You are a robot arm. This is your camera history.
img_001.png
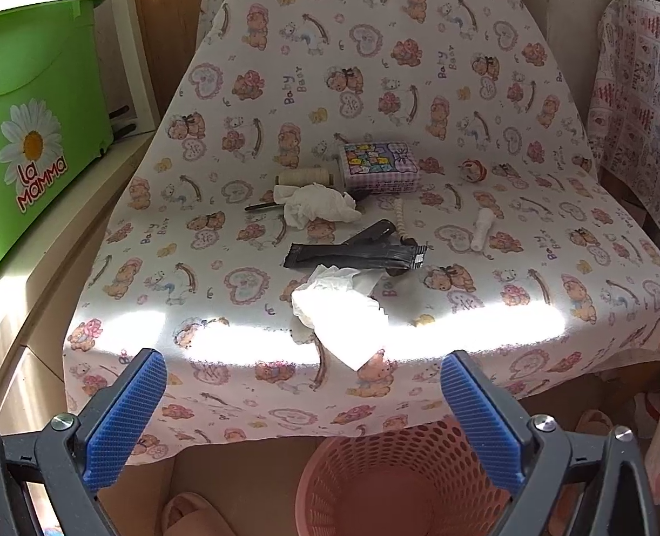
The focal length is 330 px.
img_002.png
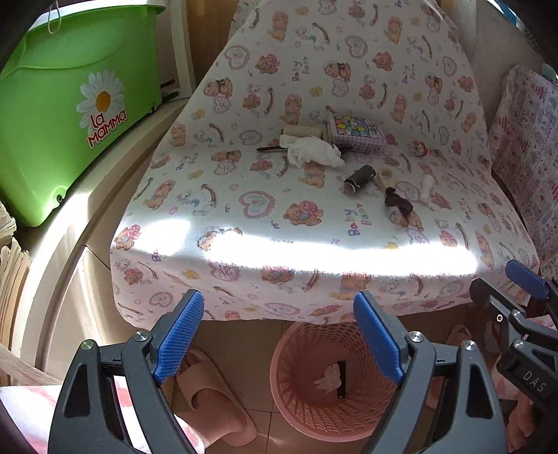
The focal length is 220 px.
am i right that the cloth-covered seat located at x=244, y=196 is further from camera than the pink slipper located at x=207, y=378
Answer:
No.
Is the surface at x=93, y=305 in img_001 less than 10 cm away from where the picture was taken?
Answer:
No.
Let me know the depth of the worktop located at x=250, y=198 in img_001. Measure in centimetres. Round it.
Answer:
Approx. 31 cm.
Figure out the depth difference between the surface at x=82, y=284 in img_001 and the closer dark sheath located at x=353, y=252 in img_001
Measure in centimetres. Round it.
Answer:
Approx. 7 cm.
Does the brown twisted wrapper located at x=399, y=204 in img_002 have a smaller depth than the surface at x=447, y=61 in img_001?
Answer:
Yes.
